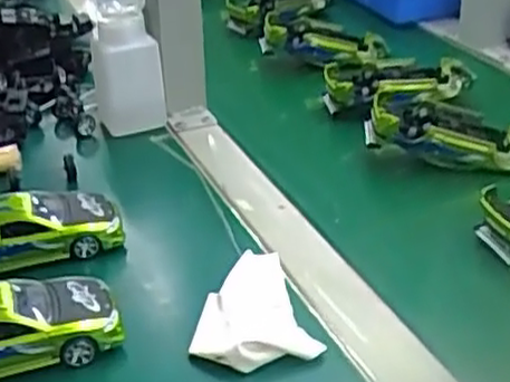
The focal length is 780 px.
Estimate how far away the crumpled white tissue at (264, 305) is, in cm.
47.1
